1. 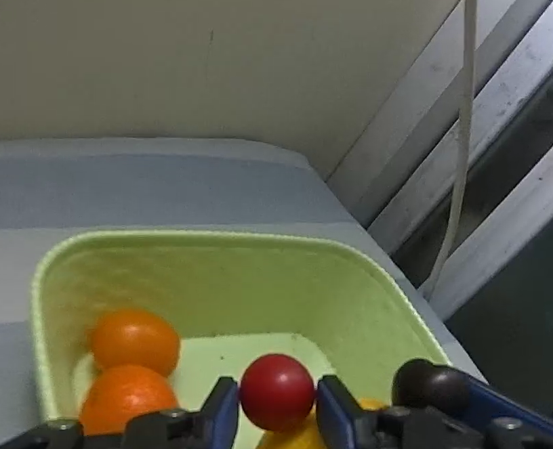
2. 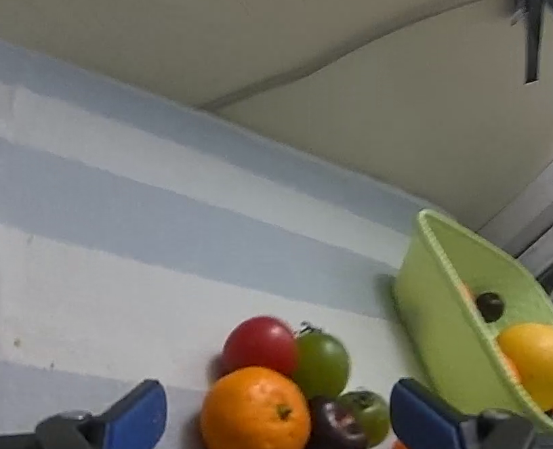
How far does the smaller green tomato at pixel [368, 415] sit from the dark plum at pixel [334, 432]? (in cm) 2.6
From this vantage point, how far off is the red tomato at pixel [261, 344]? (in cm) 18.0
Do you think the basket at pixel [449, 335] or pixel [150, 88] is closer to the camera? basket at pixel [449, 335]
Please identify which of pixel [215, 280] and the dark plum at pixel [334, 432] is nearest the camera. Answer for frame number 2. dark plum at pixel [334, 432]
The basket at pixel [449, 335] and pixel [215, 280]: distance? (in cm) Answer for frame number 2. 13.4
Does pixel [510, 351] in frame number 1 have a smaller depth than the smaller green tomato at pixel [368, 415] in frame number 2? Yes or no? no
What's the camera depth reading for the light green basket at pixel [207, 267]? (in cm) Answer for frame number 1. 20.9
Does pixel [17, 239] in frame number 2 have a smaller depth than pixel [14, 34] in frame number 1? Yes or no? yes
